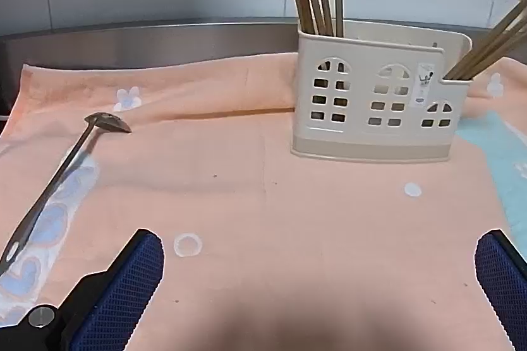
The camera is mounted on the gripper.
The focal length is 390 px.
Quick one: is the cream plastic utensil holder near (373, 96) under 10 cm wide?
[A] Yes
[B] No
[B]

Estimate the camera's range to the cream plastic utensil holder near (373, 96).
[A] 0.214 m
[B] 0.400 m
[B]

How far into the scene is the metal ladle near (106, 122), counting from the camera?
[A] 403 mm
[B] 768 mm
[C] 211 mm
[A]

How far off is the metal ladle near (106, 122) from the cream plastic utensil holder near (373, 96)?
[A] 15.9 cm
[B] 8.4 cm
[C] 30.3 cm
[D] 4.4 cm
[C]

